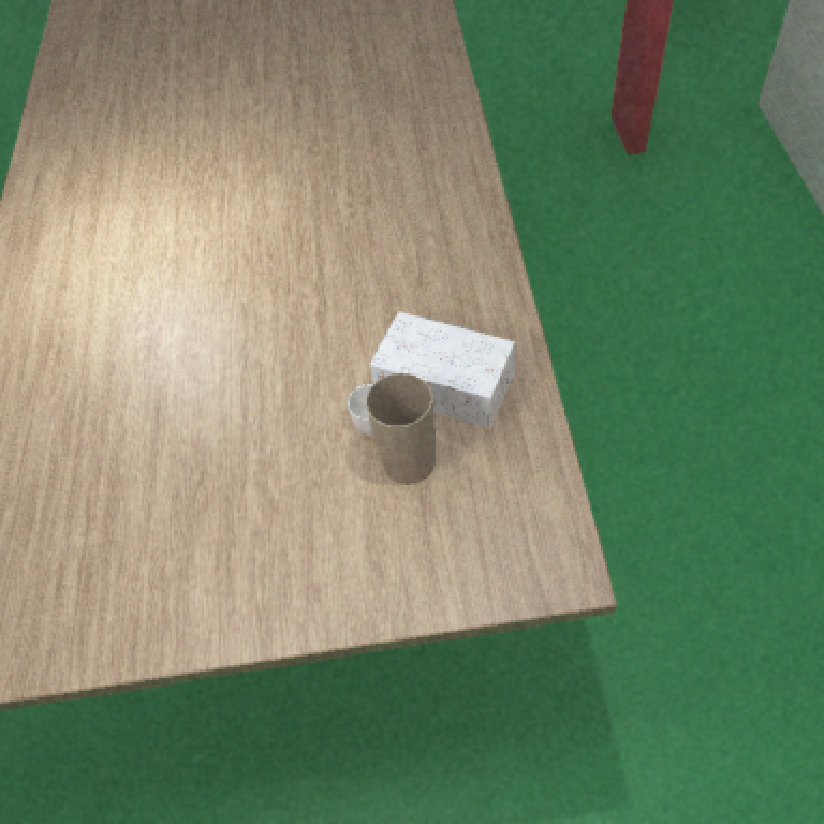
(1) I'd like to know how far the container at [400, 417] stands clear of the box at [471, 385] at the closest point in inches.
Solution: 1.9 inches
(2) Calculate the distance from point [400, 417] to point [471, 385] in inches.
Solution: 4.2 inches
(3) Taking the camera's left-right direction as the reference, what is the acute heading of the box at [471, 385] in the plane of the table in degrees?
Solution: 22°
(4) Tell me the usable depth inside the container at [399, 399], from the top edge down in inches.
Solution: 5.7 inches
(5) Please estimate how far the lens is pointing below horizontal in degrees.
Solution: 55°
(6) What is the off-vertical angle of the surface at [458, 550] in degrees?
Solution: 90°
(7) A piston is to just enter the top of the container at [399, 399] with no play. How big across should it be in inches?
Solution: 3.2 inches
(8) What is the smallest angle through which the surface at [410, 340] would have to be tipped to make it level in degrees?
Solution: 0°
